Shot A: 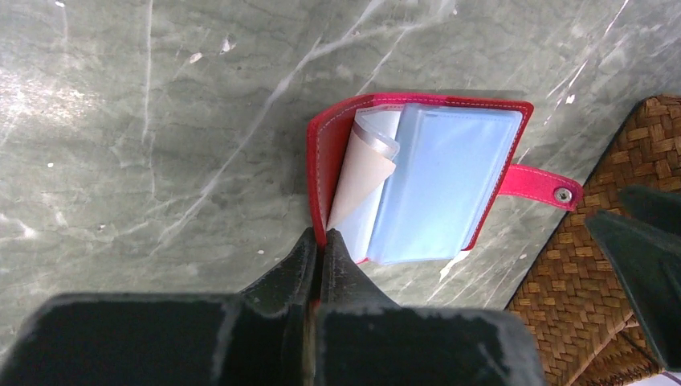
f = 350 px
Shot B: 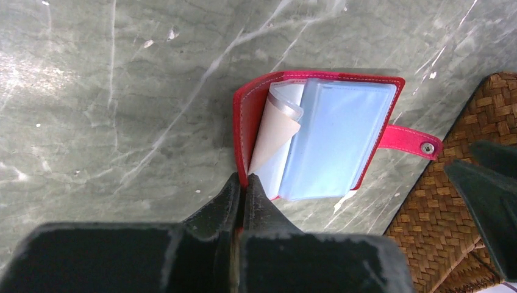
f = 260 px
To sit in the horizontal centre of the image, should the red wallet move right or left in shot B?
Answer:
left
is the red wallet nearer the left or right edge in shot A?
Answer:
right
